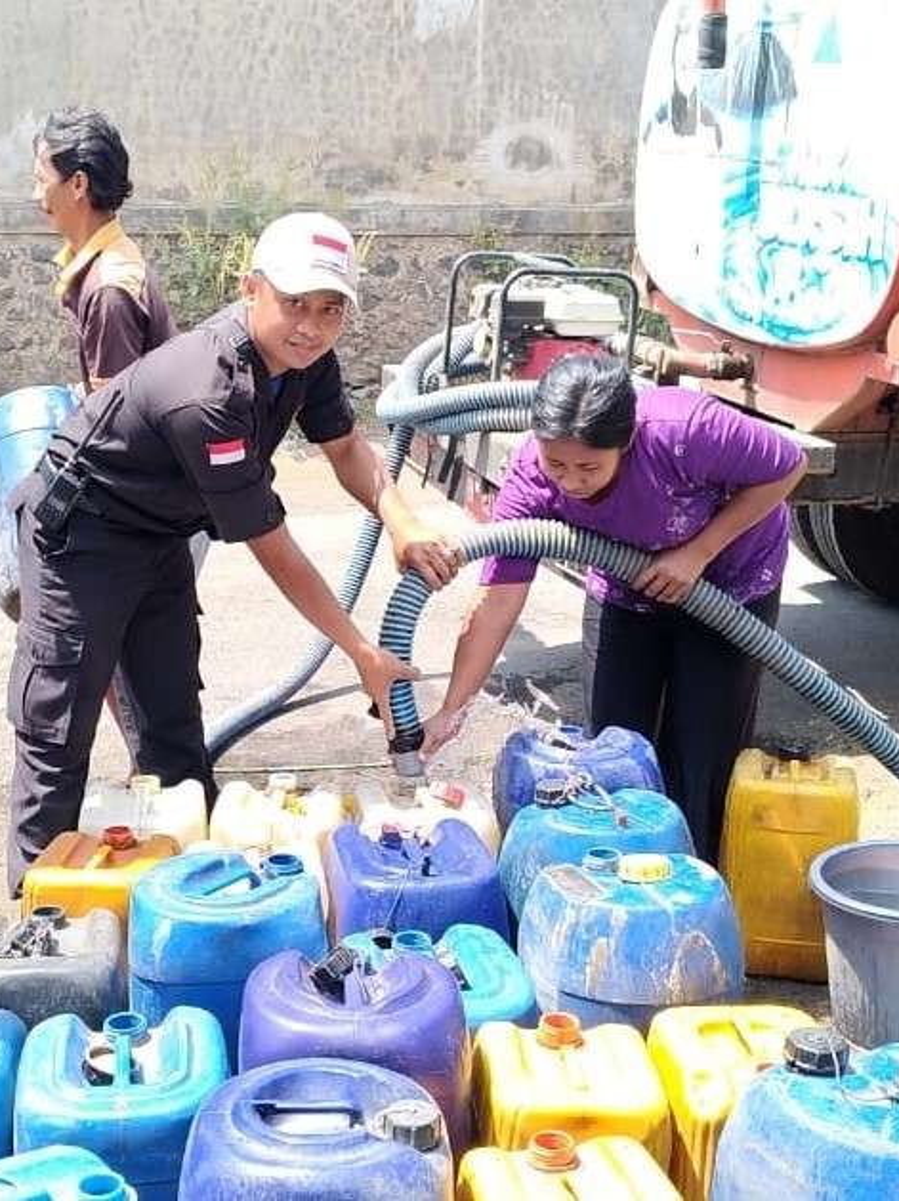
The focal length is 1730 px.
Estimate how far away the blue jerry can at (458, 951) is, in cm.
293.6
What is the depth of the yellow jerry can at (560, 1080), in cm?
265.6
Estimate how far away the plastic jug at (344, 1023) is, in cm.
258.8
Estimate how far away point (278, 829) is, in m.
3.545
